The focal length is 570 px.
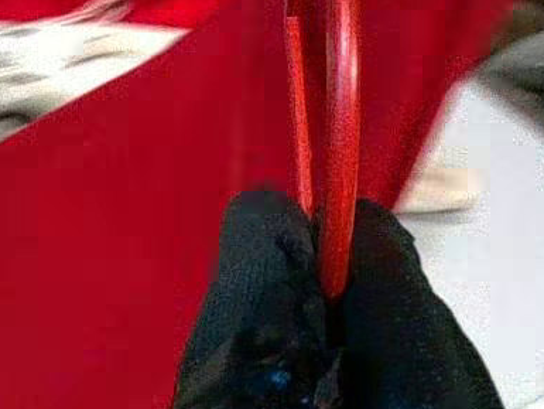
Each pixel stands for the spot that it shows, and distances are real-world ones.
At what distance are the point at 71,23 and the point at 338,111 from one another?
51.2 cm

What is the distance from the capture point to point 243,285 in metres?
0.067

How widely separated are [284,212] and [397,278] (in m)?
0.017

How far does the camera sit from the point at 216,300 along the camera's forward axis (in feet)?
0.221

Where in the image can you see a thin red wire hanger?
[334, 113]

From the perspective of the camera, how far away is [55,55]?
476 mm

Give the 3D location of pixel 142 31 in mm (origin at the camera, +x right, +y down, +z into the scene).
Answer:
(-117, -154, 499)

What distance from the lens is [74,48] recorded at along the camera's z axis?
48.6 cm

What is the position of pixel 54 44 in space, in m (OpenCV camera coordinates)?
(-0.189, -0.138, 0.483)

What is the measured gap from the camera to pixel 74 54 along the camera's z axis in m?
0.483

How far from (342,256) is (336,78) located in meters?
0.022

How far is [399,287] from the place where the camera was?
0.068 metres

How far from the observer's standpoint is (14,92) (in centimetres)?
40.1

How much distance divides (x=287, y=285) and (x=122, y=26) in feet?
1.706

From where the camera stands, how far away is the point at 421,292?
0.224ft
